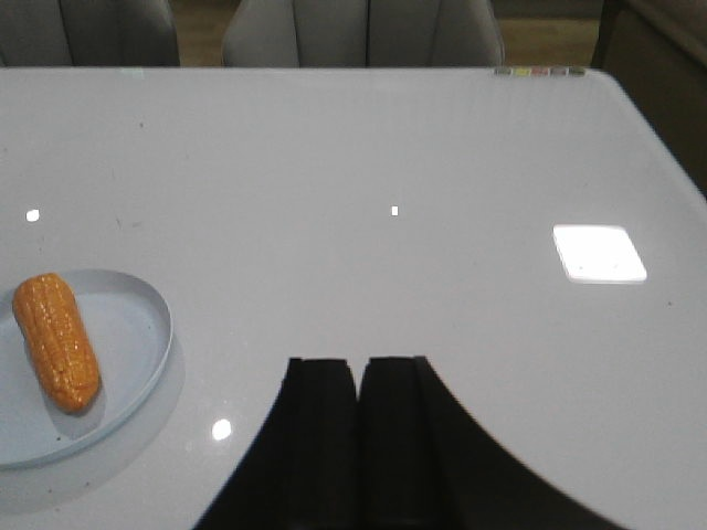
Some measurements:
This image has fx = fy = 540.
> How much farther than pixel x=67, y=488 is pixel x=56, y=218 from the camera?
224 mm
> Of pixel x=672, y=513 and pixel x=433, y=212, which has the smaller depth?
pixel x=672, y=513
> Which object has the greater depth, pixel x=167, y=382 or pixel x=232, y=41?
pixel x=232, y=41
